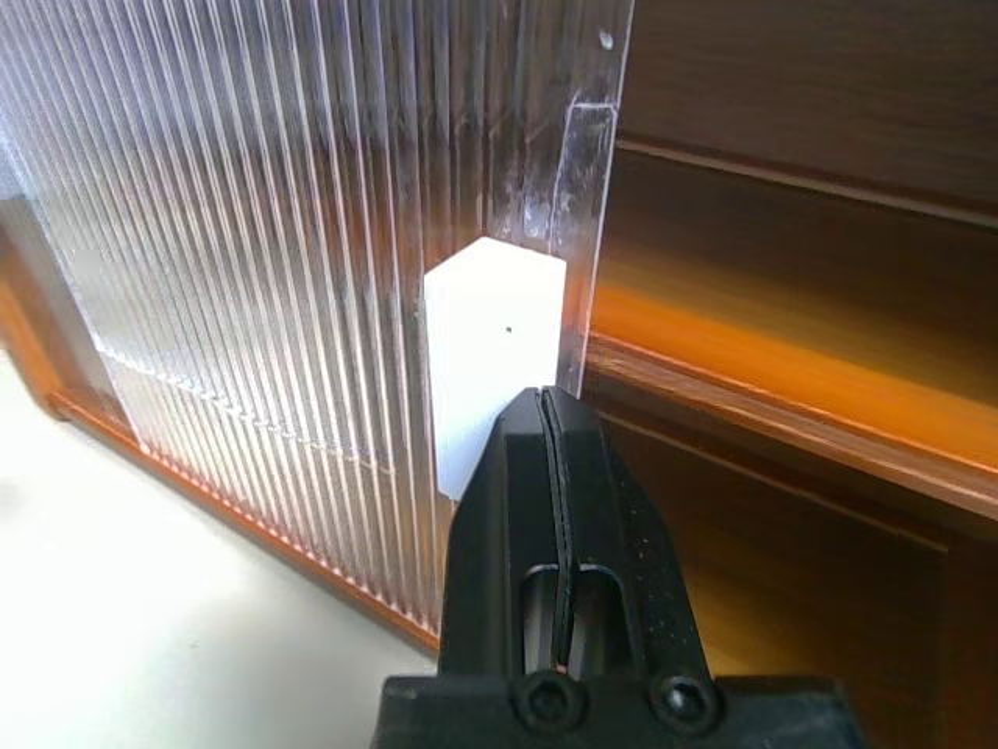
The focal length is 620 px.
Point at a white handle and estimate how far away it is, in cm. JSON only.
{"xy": [488, 347], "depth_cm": 10.0}
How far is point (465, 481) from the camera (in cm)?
11.2
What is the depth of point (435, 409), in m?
0.11
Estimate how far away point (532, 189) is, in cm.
10.6
